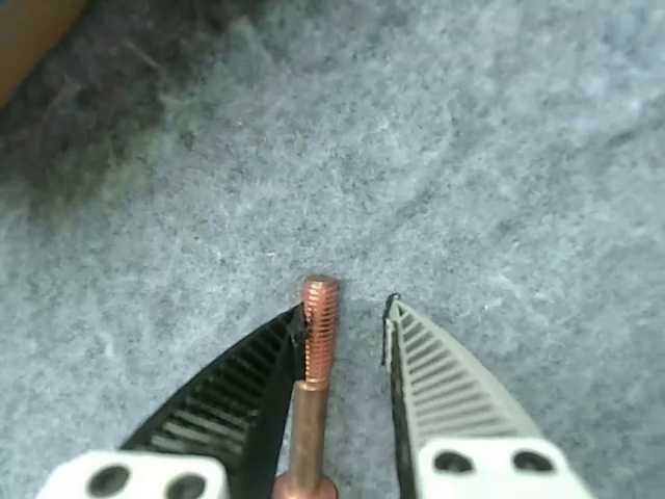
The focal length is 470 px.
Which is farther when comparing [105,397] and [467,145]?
[105,397]

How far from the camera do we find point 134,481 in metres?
0.071

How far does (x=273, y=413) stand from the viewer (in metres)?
0.100

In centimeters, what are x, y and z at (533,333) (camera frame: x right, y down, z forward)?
(5.3, 2.2, 12.5)

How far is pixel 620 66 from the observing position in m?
0.106

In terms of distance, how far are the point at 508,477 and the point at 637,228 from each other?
7.7 centimetres

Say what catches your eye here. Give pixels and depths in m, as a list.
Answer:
- copper bolt [317,323]: 0.123 m

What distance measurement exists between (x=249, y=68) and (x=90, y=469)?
0.090 m

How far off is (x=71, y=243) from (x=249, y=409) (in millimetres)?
76

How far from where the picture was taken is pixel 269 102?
11.6 centimetres

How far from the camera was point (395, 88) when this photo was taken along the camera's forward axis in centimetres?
11.2

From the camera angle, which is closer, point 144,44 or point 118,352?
point 144,44

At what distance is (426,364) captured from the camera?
100 millimetres

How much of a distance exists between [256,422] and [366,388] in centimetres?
5.2

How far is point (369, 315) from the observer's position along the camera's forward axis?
128 mm

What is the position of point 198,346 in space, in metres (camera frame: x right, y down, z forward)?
(-0.039, 0.028, 0.136)

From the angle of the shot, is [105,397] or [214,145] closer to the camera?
[214,145]

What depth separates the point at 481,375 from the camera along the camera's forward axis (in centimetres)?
9.5
